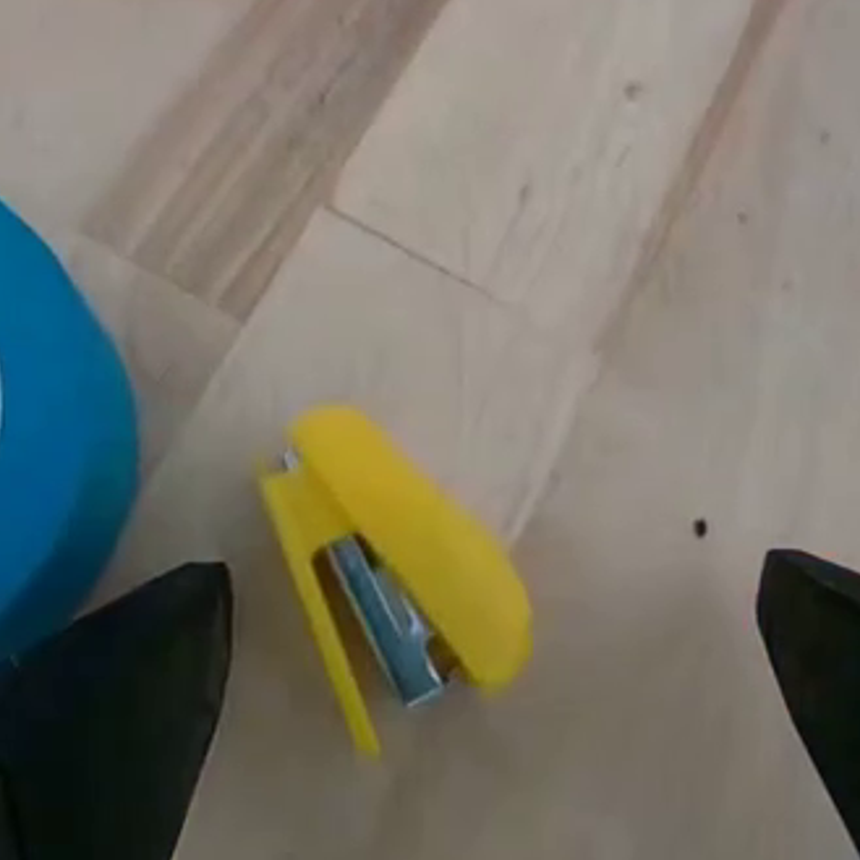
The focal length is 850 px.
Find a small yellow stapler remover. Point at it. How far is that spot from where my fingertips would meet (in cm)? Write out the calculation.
Where the fingertips would meet: pixel (494, 585), depth ≈ 10.9 cm
Small yellow stapler remover: pixel (388, 550), depth ≈ 9.6 cm
Ahead = object depth − fingertip depth = 9.6 − 10.9 = -1.3 cm
Right of the fingertips ≈ -1.3 cm
Down from the fingertips ≈ -0.6 cm
Straight-line distance = √(ahead² + right² + down²) = √((-1.3)² + (-1.3)² + (-0.6)²) = 1.9 cm
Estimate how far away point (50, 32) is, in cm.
12.0
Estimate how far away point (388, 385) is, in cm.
11.7
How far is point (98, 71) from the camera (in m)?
0.120
